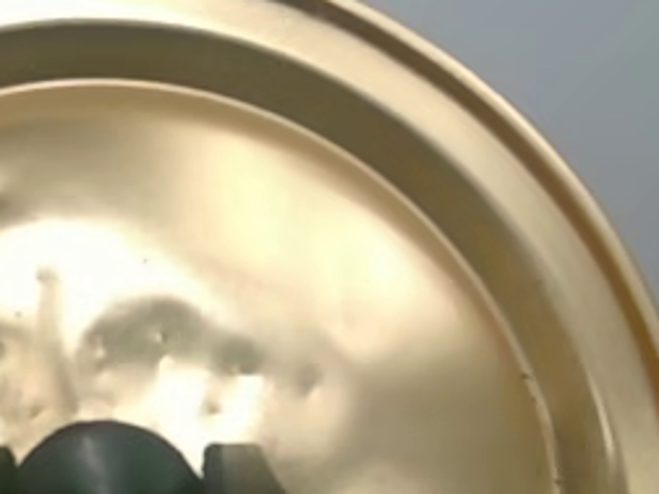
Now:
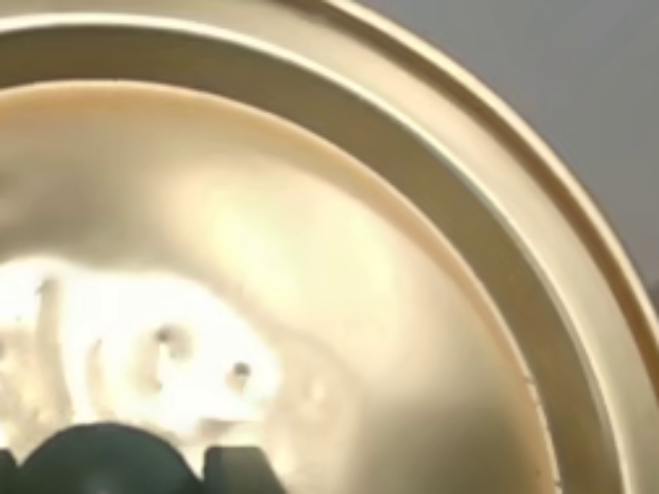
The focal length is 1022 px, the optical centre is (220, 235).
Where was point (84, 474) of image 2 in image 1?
moved
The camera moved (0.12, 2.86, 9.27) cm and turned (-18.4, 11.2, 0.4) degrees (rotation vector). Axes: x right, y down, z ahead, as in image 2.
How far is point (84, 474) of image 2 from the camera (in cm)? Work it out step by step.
Same point in image 1: it moved, so can't triangulate
Depth ≈ 11.5 cm
